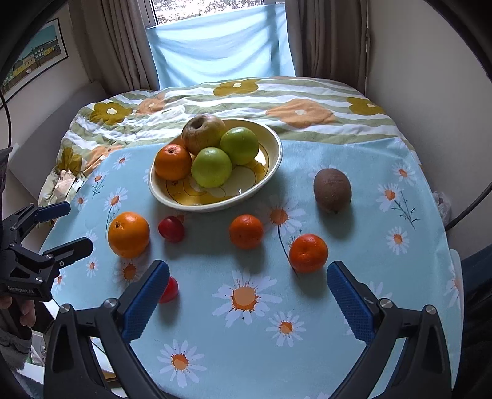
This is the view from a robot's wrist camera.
The true width of the small orange located at (245,229) is 3.5 cm.
The Euclidean distance from the small orange located at (245,229) to the brown kiwi-like fruit located at (332,187) measures 10.8 cm.
